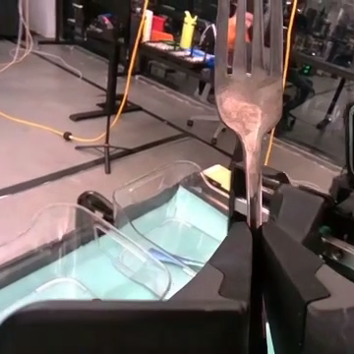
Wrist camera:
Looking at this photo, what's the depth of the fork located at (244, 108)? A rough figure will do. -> The camera is 11 centimetres from the fork located at (244, 108).
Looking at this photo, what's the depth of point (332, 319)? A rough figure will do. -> The camera is 4 centimetres from point (332, 319).
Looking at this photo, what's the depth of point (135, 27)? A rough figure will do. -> The camera is 217 centimetres from point (135, 27).
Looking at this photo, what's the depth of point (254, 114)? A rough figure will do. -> The camera is 11 centimetres from point (254, 114).
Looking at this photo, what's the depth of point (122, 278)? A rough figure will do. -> The camera is 43 centimetres from point (122, 278).
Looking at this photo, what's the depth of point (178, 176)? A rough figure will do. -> The camera is 53 centimetres from point (178, 176).
